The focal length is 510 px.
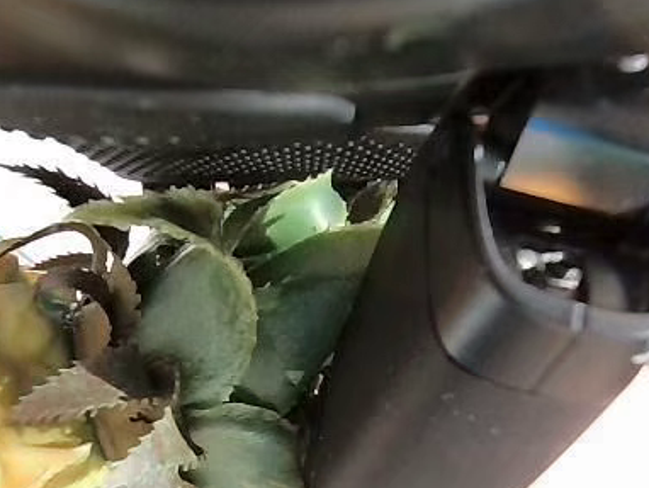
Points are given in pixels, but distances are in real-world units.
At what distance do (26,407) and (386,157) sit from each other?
0.068m

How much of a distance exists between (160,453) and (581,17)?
0.076 metres

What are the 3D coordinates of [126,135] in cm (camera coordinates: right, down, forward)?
(-2.4, -1.3, 6.3)

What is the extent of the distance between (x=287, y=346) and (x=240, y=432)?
1.6 centimetres

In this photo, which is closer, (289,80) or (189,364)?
(289,80)

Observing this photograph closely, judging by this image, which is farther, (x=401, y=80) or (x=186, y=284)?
(x=186, y=284)

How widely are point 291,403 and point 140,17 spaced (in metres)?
0.055

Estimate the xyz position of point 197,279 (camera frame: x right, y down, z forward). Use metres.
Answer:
(-0.019, 0.006, 0.077)

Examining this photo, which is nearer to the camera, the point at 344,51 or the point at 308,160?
the point at 344,51

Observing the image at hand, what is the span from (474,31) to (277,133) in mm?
24

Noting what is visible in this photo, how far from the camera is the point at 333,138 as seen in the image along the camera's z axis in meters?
0.067

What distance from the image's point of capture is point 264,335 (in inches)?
3.03

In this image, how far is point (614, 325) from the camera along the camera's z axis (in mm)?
50

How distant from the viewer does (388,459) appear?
6.4 cm

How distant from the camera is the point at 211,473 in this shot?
0.078m

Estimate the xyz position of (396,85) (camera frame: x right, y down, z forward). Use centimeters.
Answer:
(0.7, -1.6, 5.7)

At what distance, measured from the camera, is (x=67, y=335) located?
83 mm

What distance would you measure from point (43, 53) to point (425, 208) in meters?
0.042

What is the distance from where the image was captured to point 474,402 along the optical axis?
0.182 ft

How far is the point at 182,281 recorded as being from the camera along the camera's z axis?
78 mm

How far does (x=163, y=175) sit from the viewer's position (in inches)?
2.97
